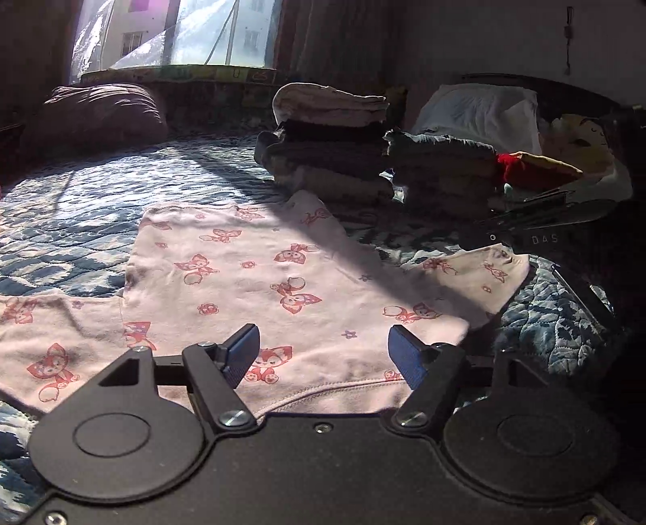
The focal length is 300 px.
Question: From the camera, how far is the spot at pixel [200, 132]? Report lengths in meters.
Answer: Approximately 1.470 m.

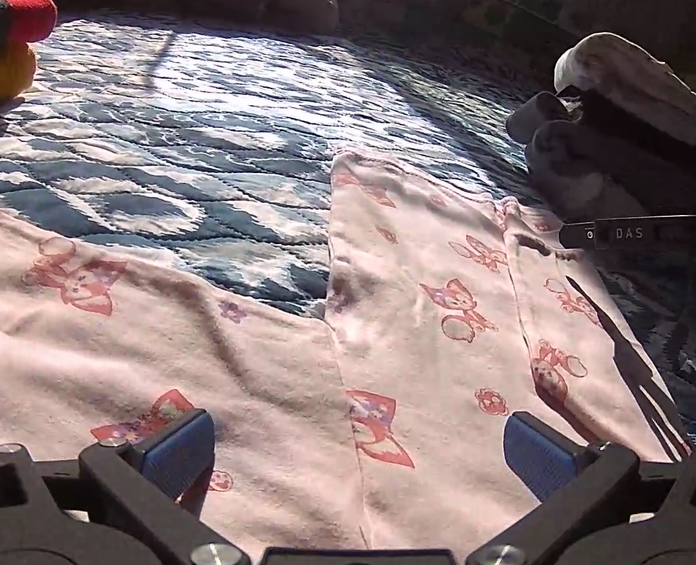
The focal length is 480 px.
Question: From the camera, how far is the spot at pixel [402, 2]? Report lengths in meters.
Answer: Approximately 1.516 m.

